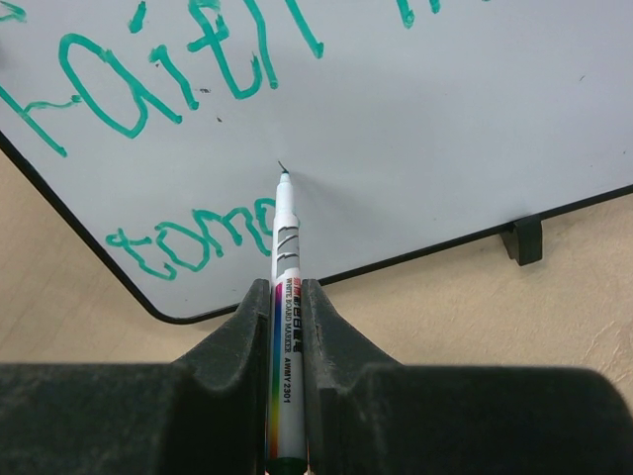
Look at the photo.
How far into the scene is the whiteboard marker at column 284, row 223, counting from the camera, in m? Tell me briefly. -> Approximately 0.171m.
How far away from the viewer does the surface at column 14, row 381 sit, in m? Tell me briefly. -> About 0.032m.
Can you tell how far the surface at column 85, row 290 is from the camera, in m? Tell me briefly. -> Around 0.304m.
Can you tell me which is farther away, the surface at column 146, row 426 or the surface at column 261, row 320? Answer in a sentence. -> The surface at column 261, row 320, it's more distant.
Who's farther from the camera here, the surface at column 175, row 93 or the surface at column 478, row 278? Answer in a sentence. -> The surface at column 478, row 278 is the more distant one.
